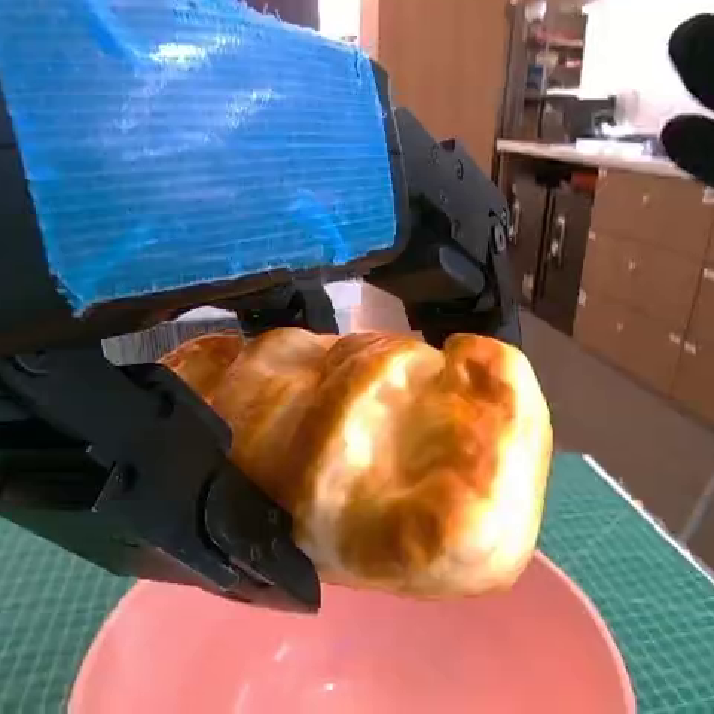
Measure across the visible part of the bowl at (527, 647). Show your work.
Real size ≈ 19.7 cm
Edge pixels: (98, 634), (609, 634)
Size in pixels = 609 − 98 = 511 px
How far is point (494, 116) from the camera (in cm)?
356.6
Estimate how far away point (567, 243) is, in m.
2.999
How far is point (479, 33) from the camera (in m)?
3.416
